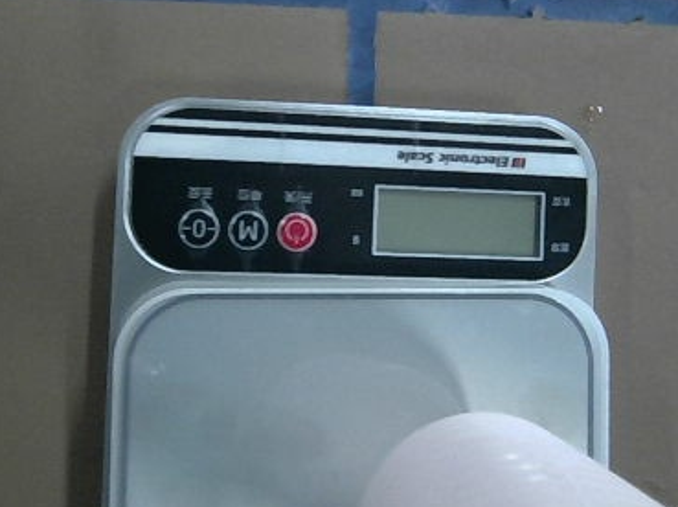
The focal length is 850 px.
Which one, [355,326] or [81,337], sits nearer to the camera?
[355,326]

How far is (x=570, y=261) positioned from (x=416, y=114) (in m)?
0.067

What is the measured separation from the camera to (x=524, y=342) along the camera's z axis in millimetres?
254

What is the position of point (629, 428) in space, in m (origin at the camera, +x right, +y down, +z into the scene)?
(0.099, 0.060, 0.298)

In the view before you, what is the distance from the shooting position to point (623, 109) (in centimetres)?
29.6

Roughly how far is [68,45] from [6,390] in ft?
0.359

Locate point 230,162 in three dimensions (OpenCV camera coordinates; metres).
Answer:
(-0.032, -0.027, 0.253)

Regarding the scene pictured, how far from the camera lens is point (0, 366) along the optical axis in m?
0.262

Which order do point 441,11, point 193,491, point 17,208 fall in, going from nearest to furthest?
1. point 193,491
2. point 17,208
3. point 441,11

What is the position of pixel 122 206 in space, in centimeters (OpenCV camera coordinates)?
(-6.3, -1.4, 24.8)

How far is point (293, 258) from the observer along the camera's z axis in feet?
0.840

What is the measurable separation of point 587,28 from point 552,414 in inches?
5.20

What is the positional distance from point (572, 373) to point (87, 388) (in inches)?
5.85

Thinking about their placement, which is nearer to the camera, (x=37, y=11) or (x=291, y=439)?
(x=291, y=439)

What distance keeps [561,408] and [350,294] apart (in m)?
0.072

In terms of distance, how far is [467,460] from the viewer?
185 mm

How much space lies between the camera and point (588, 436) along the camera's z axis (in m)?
0.259

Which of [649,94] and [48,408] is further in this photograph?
[649,94]

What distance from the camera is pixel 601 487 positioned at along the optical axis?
0.173m

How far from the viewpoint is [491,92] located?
11.35 inches

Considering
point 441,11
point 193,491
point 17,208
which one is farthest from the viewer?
point 441,11

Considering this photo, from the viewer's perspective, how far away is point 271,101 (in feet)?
0.905

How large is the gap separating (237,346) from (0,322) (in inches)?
3.13
